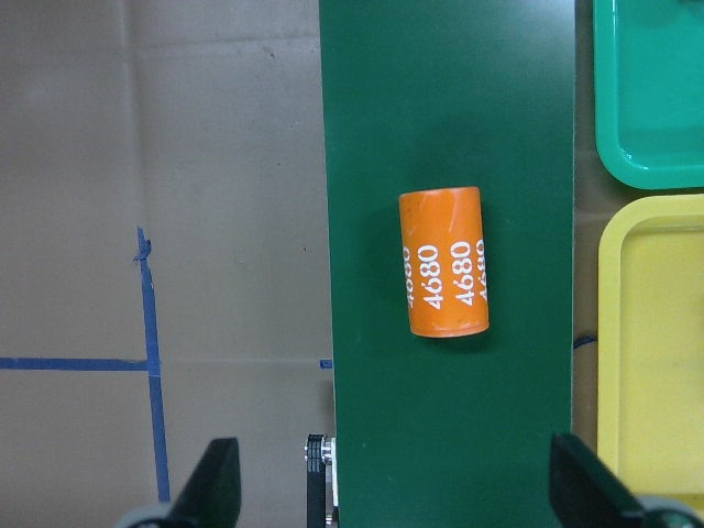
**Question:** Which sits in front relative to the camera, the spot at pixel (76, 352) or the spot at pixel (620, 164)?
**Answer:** Checking the spot at pixel (76, 352) against the spot at pixel (620, 164), the one with less depth is the spot at pixel (620, 164).

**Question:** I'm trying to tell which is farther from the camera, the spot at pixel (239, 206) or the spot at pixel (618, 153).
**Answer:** Of the spot at pixel (239, 206) and the spot at pixel (618, 153), the more remote from the camera is the spot at pixel (239, 206).

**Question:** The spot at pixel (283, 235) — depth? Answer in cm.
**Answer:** The distance between the lens and the spot at pixel (283, 235) is 39.4 cm.

